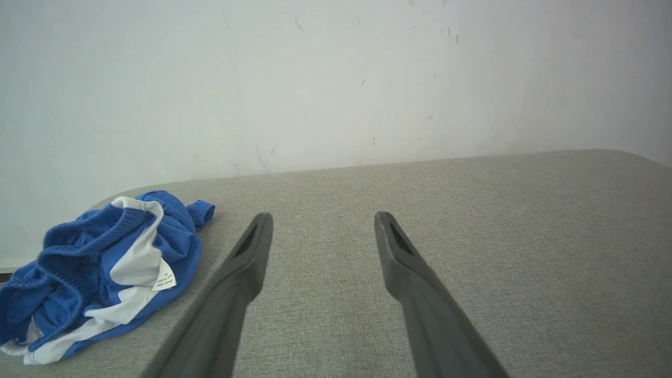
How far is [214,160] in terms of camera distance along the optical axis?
1.961 ft

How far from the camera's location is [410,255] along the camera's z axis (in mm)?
78

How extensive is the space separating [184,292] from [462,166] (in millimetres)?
434

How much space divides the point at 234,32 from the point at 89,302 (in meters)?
0.447

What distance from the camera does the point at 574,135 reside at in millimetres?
640

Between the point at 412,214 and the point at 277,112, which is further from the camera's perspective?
the point at 277,112

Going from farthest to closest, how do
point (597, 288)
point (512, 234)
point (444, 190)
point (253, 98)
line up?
point (253, 98), point (444, 190), point (512, 234), point (597, 288)

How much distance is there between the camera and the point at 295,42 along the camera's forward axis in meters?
0.473

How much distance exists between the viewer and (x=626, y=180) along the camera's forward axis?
396 millimetres

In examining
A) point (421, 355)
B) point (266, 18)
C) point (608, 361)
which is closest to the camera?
point (421, 355)

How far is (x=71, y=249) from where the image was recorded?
205mm

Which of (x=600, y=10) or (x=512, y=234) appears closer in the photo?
(x=512, y=234)

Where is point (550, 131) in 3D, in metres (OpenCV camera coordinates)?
(0.525, -0.140, 0.626)

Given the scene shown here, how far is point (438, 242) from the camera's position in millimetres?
292

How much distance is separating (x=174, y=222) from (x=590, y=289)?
0.410 meters

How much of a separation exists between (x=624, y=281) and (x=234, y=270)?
1.179ft

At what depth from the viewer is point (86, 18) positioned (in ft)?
1.368

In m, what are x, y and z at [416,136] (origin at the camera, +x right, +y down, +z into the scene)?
(0.184, -0.121, 0.605)

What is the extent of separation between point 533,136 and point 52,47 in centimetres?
102.8

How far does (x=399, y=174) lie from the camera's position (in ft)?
1.421

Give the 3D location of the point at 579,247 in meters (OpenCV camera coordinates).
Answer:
(0.264, 0.064, 0.278)

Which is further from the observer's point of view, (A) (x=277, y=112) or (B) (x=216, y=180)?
(A) (x=277, y=112)

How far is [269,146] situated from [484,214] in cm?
44.3
